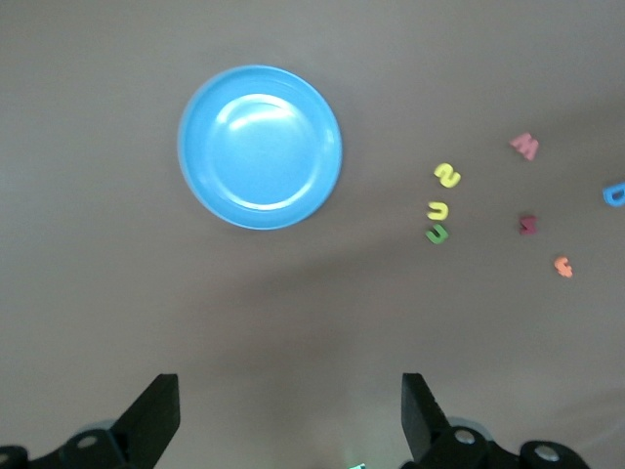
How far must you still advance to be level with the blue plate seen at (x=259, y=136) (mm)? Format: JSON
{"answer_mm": 327}
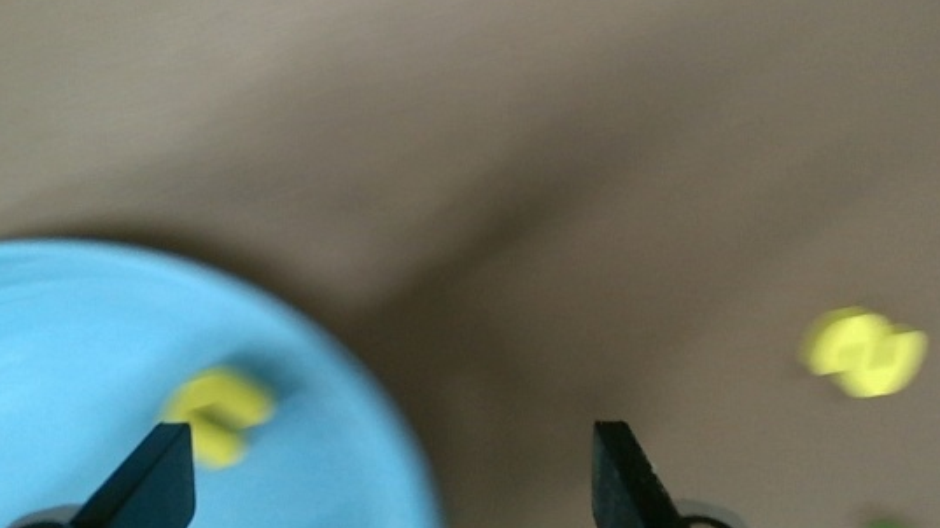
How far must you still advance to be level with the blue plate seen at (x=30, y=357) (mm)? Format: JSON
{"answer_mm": 19}
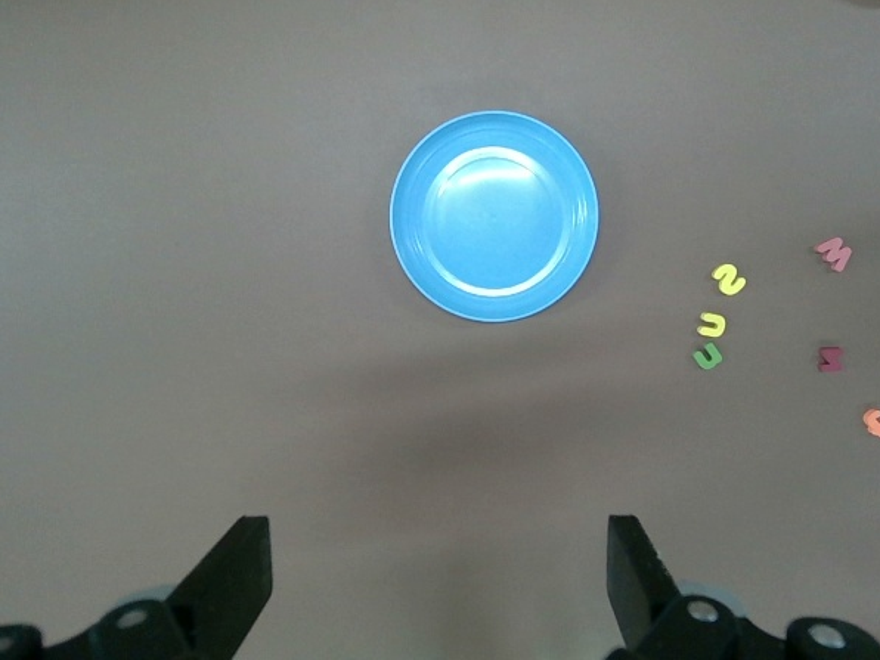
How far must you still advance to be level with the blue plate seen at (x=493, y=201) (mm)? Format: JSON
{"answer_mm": 405}
